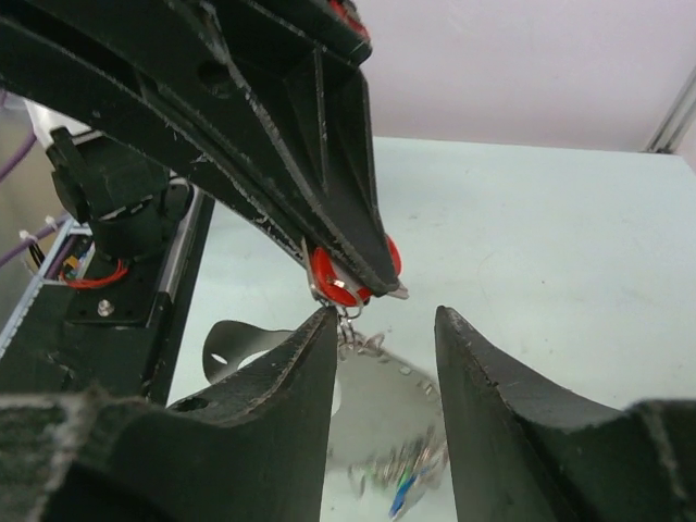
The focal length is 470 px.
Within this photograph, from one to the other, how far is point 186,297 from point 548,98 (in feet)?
2.01

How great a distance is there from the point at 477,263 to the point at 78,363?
1.330 feet

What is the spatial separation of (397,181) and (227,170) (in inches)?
19.80

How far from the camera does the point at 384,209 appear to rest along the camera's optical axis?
0.58 m

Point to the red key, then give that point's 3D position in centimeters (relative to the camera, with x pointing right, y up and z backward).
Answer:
(336,277), at (-0.3, -0.5, -14.2)

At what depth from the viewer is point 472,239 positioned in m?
0.56

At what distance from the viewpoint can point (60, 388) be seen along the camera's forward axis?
40.4cm

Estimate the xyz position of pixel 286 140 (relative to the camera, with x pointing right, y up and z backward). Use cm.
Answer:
(-1.8, 3.6, -14.1)

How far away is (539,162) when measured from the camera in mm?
674

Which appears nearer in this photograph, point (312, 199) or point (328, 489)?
point (312, 199)

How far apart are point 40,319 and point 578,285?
0.55 meters

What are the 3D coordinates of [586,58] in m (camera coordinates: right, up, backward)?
(0.357, 0.304, -0.669)

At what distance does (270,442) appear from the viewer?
6.4cm

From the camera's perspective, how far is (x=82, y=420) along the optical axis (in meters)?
0.04

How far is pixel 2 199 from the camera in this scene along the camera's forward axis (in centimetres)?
55.9

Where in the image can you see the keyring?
(393, 418)

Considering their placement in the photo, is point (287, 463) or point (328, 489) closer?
point (287, 463)

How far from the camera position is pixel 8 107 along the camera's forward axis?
684 mm
